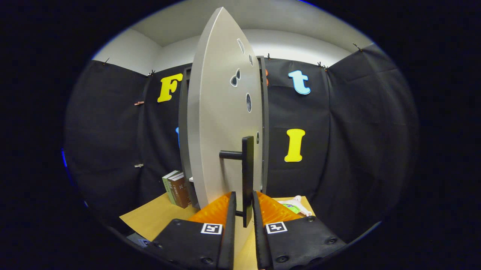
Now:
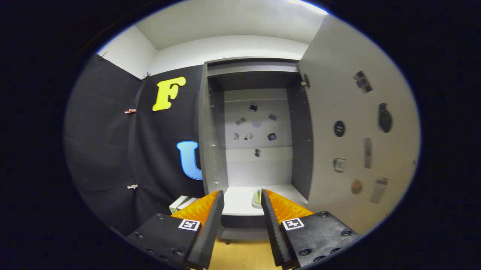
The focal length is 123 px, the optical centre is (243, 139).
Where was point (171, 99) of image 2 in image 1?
[171, 93]
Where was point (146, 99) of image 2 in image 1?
[152, 93]
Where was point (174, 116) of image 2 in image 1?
[173, 106]
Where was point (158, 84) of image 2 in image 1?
[161, 80]
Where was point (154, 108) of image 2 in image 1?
[158, 100]
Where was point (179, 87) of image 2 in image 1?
[178, 82]
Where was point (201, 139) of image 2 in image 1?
[181, 127]
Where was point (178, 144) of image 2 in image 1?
[176, 129]
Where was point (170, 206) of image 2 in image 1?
[163, 177]
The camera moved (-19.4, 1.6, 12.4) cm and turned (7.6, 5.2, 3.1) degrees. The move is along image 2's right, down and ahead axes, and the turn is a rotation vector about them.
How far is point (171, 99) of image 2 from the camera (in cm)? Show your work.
In image 1: (171, 93)
Lens distortion: too large to triangulate
Estimated depth ≈ 66.7 cm
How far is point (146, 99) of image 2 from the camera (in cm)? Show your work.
In image 1: (152, 93)
Lens distortion: too large to triangulate
Estimated depth ≈ 65.5 cm
